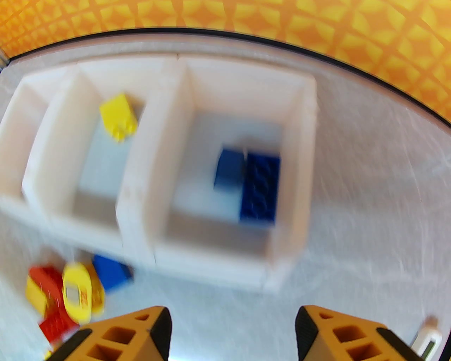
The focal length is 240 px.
In gripper coordinates, the offset from the fingertips to the small yellow brick is 12 cm left, 6 cm up and 17 cm forward.
